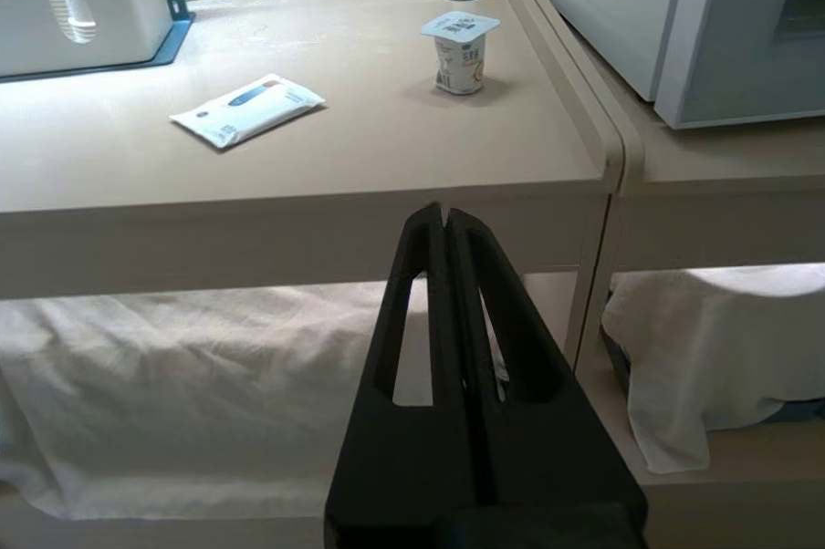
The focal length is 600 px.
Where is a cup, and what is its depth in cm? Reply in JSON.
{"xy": [458, 53], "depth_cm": 56.4}
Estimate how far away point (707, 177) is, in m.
0.461
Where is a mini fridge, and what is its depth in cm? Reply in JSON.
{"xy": [757, 7], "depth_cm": 43.3}
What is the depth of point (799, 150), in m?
0.479
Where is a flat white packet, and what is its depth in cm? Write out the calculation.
Position in the image: (247, 108)
Edge pixels: (194, 134), (305, 87)
Span in the image = sqrt((305 - 194)^2 + (134 - 87)^2) = 121 px
Real span ≈ 12.3 cm
Distance from the camera = focal length * real span / span in the image = 600 * 12.3 / 121 = 61.0 cm
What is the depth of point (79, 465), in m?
0.830
